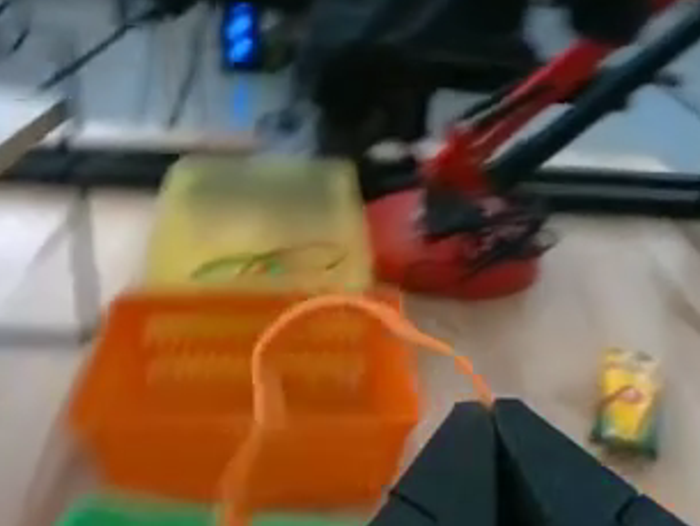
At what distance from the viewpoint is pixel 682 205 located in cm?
68.1

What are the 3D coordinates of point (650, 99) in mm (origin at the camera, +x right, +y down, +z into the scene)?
(370, -201, 891)

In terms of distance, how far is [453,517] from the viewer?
68mm

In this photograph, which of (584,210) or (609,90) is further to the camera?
(584,210)

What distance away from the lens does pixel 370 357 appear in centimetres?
41.1

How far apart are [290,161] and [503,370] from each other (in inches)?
9.47

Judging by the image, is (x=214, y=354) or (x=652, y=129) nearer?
(x=214, y=354)

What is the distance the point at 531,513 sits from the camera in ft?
0.24

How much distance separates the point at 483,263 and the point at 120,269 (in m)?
0.26

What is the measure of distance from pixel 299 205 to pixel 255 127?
0.659 feet

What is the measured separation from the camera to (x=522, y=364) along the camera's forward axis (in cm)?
45.8

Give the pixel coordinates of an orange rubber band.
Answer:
[260,377]

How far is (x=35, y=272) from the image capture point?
1.767 feet

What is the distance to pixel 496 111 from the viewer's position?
57.1 centimetres

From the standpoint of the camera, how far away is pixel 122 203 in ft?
2.12

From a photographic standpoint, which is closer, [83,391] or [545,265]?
[83,391]

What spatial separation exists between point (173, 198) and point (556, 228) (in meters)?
0.33

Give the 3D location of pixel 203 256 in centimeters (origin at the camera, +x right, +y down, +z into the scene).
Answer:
(-10.3, -0.4, 54.6)
